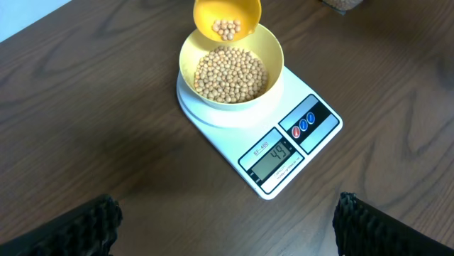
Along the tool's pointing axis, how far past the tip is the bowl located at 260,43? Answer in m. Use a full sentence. Only counting the approach direction, the bowl located at 260,43 is forward of the fingertip plane by 0.240 m.
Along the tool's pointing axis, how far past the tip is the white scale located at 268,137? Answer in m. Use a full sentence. Only counting the approach direction, the white scale located at 268,137 is forward of the fingertip plane by 0.187 m.
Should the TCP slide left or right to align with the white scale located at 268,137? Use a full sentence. From the hand's current position, the white scale located at 268,137 is to the right.
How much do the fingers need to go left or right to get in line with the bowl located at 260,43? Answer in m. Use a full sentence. The lateral shift required before the jaws line up with the bowl located at 260,43 is 0.041 m right.
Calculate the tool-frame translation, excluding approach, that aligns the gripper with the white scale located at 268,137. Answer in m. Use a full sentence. It's 0.051 m right and 0.067 m down in the gripper's frame.
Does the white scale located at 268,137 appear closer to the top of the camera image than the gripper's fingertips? Yes.
